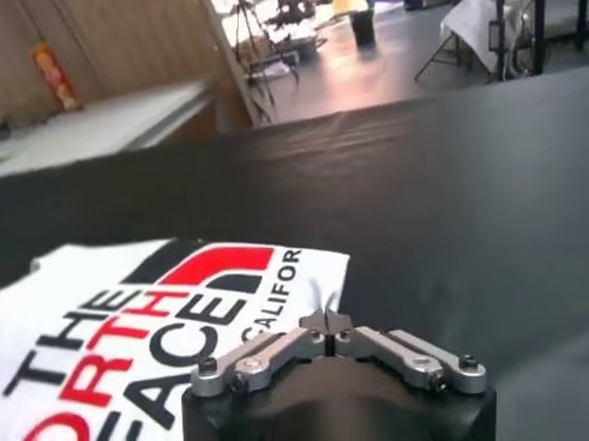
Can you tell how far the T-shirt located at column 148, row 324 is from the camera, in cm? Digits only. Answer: 23.2
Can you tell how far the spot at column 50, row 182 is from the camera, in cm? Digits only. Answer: 66.7
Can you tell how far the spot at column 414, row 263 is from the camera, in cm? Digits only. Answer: 24.7
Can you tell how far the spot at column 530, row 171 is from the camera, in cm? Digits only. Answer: 28.5
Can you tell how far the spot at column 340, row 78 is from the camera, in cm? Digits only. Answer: 384.3
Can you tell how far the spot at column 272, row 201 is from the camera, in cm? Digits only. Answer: 37.2
